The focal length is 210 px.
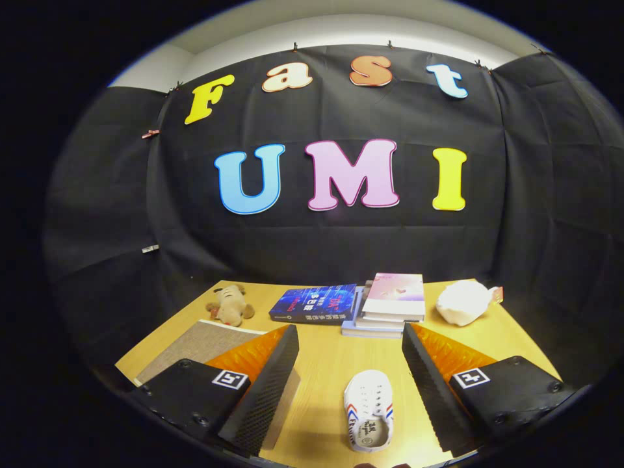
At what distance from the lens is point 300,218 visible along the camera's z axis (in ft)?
2.896

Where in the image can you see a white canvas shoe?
[368,409]

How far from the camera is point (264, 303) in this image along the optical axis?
2.437 ft

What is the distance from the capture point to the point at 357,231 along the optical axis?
0.849m

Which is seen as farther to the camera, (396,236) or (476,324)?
(396,236)

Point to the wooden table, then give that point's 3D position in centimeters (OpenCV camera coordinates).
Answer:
[329, 364], at (2.5, 35.4, 41.9)

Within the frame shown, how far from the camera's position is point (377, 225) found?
83.1 cm

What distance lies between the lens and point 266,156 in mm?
859

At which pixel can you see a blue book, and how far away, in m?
(313,303), 0.622 m

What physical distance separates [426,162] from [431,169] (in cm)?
4.1

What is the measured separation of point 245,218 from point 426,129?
0.915 m

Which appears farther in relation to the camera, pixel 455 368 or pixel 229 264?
pixel 229 264

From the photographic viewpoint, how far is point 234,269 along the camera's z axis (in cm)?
103.3

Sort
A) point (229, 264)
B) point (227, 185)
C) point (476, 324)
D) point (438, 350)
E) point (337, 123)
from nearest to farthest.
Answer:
1. point (438, 350)
2. point (476, 324)
3. point (337, 123)
4. point (227, 185)
5. point (229, 264)

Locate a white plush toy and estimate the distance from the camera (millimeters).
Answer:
(466, 302), 424 millimeters

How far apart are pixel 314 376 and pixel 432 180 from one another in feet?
2.915

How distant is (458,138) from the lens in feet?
2.267

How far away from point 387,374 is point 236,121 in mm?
1222

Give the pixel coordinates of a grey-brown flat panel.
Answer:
(199,344)

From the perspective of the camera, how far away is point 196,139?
906 millimetres

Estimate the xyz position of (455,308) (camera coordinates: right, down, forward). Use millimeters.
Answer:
(366, 226, 434)

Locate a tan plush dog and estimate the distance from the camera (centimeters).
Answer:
(229,304), 63.9 centimeters

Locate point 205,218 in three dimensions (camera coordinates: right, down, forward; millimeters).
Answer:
(-543, -94, 979)
